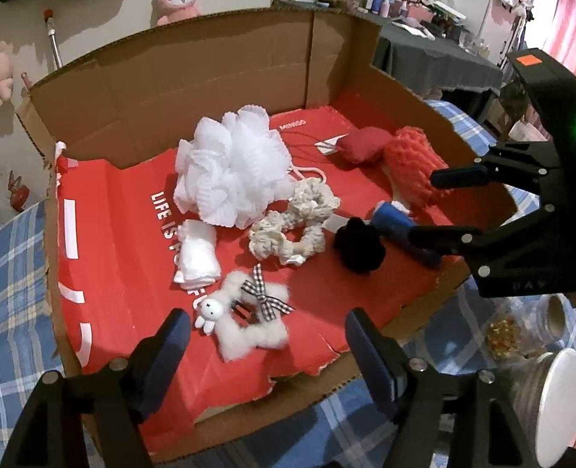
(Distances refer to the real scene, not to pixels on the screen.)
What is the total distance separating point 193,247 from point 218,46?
185 millimetres

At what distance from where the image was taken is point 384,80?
256mm

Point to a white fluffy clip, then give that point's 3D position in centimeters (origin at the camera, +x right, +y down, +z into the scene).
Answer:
(250, 332), at (-2.4, 6.3, 15.8)

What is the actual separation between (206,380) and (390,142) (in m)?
0.26

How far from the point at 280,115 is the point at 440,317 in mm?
277

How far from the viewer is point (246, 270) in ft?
0.63

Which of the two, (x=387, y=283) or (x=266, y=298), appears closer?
(x=266, y=298)

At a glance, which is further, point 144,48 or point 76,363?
point 144,48

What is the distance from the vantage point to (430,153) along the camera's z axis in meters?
0.22

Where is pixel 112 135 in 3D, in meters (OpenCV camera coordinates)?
(-0.167, -0.098, 0.198)

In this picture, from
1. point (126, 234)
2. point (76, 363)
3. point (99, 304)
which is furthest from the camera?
point (126, 234)

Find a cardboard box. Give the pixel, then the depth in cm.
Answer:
(181, 89), 20.7 cm

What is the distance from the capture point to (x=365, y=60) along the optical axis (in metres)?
0.26

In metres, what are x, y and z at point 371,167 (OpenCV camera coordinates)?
(0.091, -0.072, 0.267)

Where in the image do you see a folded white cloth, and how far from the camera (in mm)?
(199, 260), 174 mm

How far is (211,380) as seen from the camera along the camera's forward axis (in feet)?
0.48

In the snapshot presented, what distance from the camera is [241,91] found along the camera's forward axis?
0.25 metres

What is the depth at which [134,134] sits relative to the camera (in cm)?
21.2

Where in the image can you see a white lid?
(557, 400)

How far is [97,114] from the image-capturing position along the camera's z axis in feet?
0.56

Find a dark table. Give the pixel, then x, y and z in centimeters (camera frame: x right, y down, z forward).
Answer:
(437,63), at (54.7, -60.6, 67.2)

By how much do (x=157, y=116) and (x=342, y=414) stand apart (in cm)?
29.6
